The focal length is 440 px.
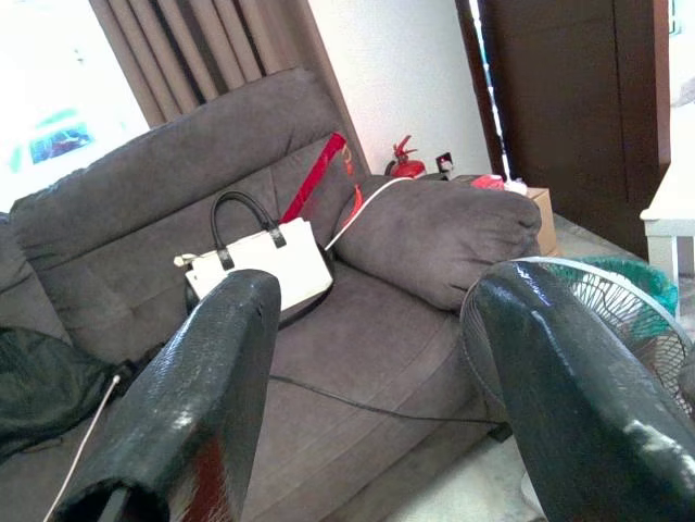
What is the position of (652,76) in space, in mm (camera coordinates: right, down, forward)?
(776, -462, 1110)

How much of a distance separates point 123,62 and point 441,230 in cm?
105.7

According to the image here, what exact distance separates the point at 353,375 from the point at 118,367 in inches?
22.23

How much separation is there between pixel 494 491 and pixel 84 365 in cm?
93.9

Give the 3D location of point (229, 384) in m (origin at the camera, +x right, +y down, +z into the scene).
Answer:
(-0.017, 0.018, 0.064)

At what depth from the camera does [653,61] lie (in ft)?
3.579

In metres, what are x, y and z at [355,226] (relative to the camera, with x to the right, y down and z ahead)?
(0.018, -0.080, 1.120)

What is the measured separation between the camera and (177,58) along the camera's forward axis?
135.0 centimetres

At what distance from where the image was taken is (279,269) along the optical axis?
1.009 metres

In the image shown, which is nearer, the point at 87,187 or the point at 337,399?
the point at 337,399

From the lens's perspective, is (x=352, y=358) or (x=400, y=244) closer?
(x=352, y=358)

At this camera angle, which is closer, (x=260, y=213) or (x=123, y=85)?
(x=260, y=213)

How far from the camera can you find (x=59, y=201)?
1.066m

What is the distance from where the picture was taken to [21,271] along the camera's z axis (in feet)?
3.397

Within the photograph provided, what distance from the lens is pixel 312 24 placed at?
56.27 inches

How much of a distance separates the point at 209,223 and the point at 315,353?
48.3cm

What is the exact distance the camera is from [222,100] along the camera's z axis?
1.173m

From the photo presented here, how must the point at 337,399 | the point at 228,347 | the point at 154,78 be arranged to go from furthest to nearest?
the point at 154,78 > the point at 337,399 > the point at 228,347

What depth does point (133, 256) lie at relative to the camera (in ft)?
3.497

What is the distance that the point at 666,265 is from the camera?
40.46 inches

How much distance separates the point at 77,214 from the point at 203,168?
319mm

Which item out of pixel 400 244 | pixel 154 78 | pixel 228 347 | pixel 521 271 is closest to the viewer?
pixel 228 347

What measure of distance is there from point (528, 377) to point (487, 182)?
1139 millimetres
